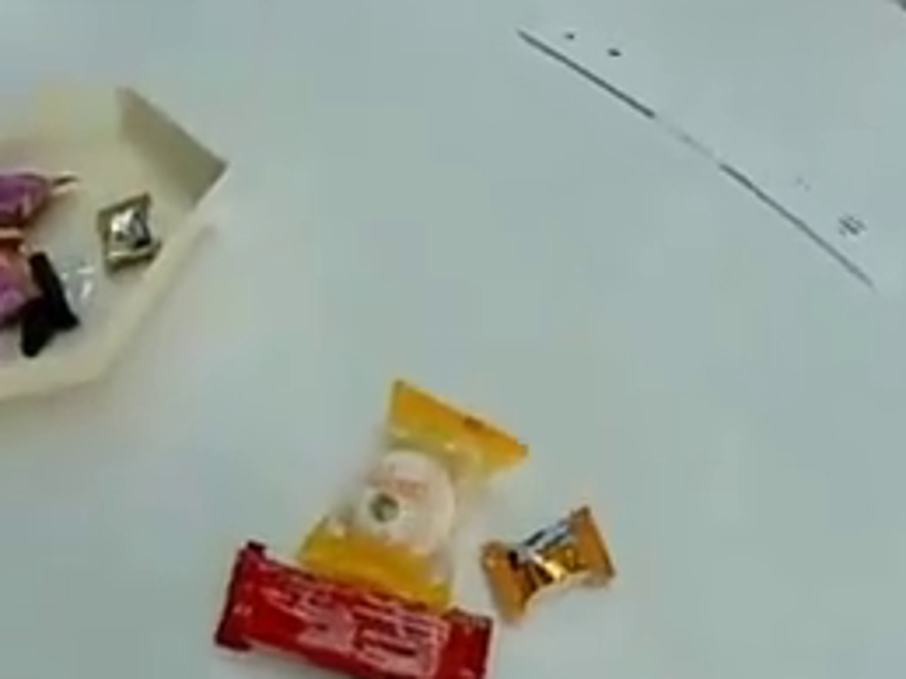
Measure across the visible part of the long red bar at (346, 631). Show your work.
Physical size ≈ 8.4 cm
Edges: (228, 594), (484, 675)
Size in the image = √((484 − 228)² + (675 − 594)²) = 269 px
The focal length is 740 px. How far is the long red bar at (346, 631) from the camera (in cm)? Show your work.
Distance from the camera = focal length × physical size ÷ size in the image = 740 × 8.4 ÷ 269 = 23.1 cm
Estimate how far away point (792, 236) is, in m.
0.365
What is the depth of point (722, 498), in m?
0.272
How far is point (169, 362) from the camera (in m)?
0.282
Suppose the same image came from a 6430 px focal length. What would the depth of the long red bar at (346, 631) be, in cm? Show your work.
Distance from the camera = focal length × physical size ÷ size in the image = 6430 × 8.4 ÷ 269 = 200.8 cm
